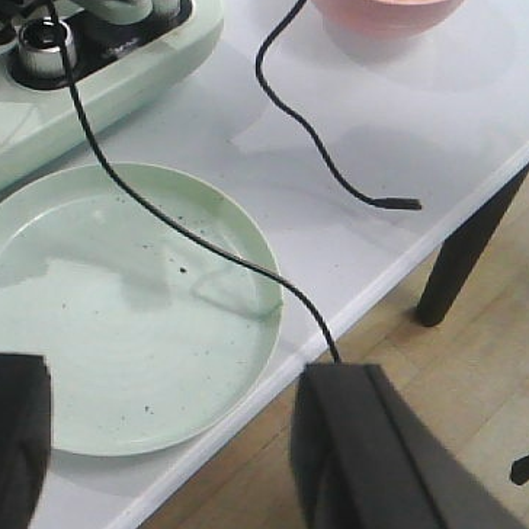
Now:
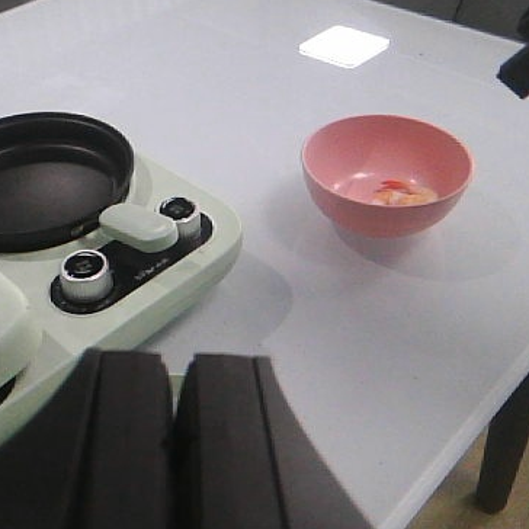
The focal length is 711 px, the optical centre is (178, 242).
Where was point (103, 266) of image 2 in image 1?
[67, 39]
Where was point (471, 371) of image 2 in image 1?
[441, 184]
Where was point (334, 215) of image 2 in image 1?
[326, 7]
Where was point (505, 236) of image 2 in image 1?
[501, 48]
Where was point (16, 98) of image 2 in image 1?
out of view
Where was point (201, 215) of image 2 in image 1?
out of view
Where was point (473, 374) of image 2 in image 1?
[442, 187]
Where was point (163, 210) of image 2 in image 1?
out of view
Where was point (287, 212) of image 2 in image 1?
[274, 2]
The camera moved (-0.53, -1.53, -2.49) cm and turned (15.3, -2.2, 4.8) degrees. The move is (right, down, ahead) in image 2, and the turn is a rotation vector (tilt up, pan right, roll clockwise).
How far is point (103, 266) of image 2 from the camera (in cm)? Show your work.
In image 1: (67, 39)
Lens distortion: small
Corrected for the turn = (67, 39) rotated by (-15.3, 2.2, -4.8) degrees = (90, 243)
Parallax in y = 243 - 266 = -23 px
Pixels from centre = 243 - 242 = 1 px
Depth = (focal length * move down - pixels from centre * move ahead) / parallax = (711 * (-1.53) - 1 * (-2.49)) / (-23) = (-1087.83 - (-2.49)) / (-23) = -1085.34 / (-23) = 47.2 cm
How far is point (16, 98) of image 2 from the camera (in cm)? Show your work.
In image 1: out of view, so can't triangulate
Estimated depth: about 80.9 cm
